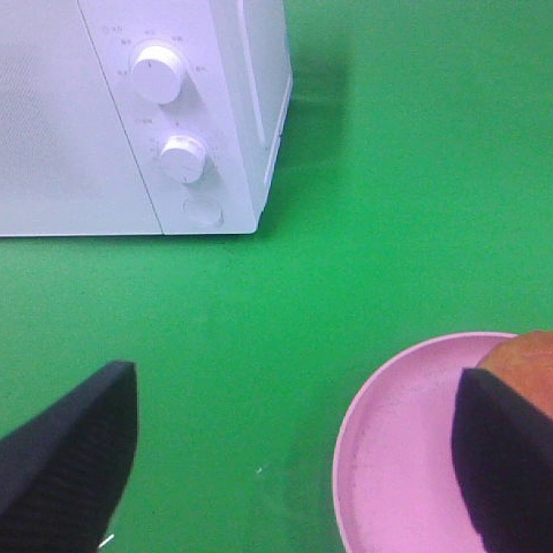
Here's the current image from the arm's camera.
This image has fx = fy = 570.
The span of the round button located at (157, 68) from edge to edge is 3.7 cm.
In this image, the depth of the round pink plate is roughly 36.0 cm.
